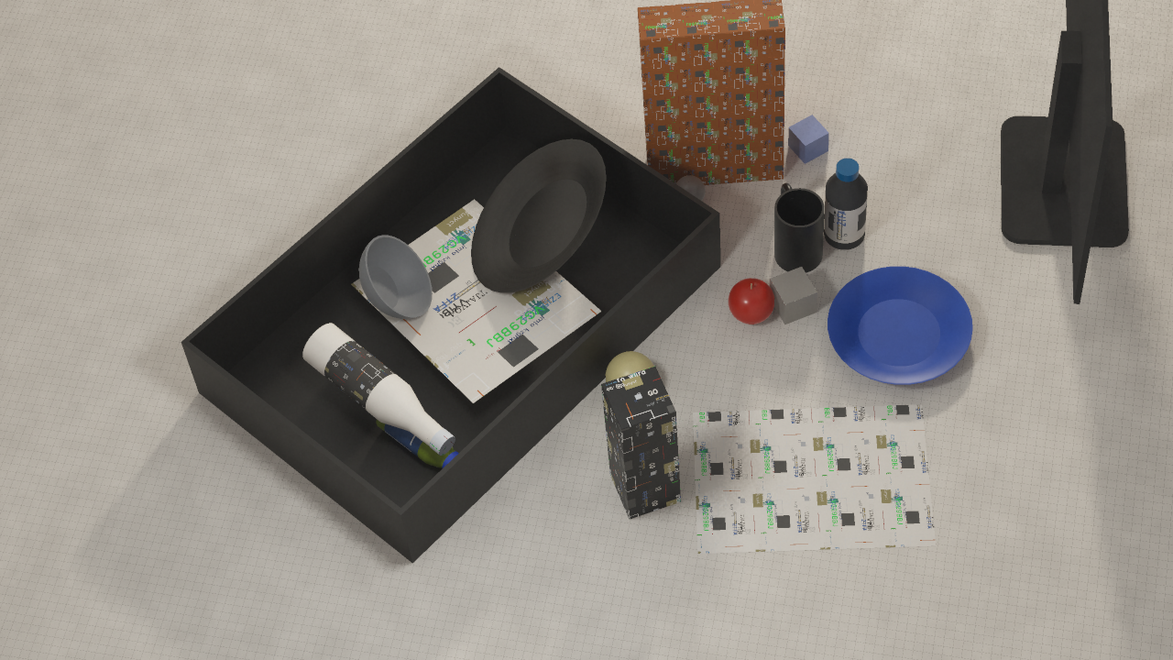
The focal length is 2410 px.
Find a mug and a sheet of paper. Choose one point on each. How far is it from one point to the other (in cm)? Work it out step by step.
Mug: pixel (798, 228), depth ≈ 317.1 cm
Sheet of paper: pixel (812, 479), depth ≈ 306.9 cm
Gap in the image plane ≈ 32.4 cm
Depth gap = 317.1 - 306.9 = 10.2 cm
Distance = sqrt(gap in the image plane^2 + depth gap^2) = sqrt(32.4^2 + 10.2^2) = 34.0 cm
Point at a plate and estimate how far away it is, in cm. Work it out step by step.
Pixel: (900, 325)
Edges: (827, 325), (971, 325)
Size in the image = 971 - 827 = 144 px
Real size ≈ 18.8 cm
Depth = focal length * real size / size in the image = 2410 * 18.8 / 144 = 314.6 cm
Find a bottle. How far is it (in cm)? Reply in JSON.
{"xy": [845, 206], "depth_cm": 319.4}
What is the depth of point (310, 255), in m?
3.214
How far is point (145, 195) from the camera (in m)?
3.399
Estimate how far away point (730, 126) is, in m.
3.246
